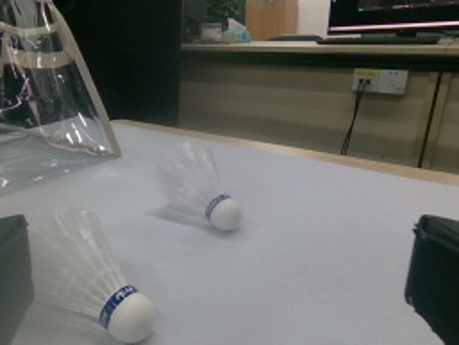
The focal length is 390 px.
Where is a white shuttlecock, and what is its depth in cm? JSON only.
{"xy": [79, 281], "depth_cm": 21.0}
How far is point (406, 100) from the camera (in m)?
1.196
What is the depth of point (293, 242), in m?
0.295
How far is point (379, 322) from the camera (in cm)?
21.2
